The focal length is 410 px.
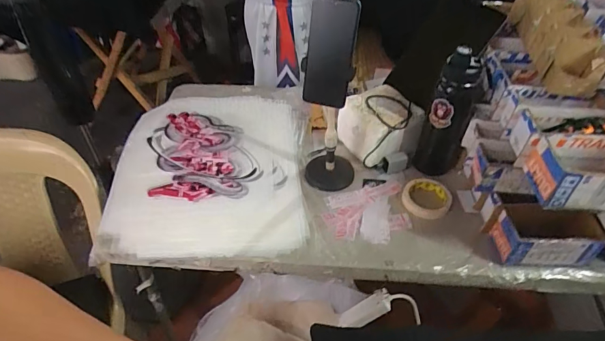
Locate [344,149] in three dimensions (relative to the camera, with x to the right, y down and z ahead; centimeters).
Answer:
(10.3, -5.0, 100.8)

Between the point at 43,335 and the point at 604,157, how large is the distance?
0.81 metres

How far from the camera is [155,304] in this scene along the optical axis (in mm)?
990

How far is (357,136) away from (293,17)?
595mm

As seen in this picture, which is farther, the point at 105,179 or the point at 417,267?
the point at 105,179

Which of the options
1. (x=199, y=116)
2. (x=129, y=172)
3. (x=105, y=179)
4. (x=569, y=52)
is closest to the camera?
(x=569, y=52)

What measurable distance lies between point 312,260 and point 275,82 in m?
0.83

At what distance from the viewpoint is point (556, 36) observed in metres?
0.74

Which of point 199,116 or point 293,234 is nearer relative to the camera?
point 293,234

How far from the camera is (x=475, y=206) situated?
2.731 feet

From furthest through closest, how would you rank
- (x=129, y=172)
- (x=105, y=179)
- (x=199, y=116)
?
(x=105, y=179) > (x=199, y=116) > (x=129, y=172)

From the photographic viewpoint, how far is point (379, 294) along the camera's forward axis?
0.79 meters

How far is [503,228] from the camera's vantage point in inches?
29.22

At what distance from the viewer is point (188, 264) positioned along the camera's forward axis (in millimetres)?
757

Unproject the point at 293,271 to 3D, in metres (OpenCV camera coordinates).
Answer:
(-0.016, 0.189, 0.754)

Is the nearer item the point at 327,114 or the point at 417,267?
the point at 417,267

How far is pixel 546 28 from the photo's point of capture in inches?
29.80

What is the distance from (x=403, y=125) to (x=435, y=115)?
0.08 m

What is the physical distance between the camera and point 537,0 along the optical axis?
84.9 centimetres

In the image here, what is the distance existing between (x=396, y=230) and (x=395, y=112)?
266mm

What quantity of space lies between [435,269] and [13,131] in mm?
945

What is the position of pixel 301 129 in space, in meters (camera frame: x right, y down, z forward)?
(-0.001, -0.103, 1.061)

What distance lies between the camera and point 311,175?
92.6 centimetres
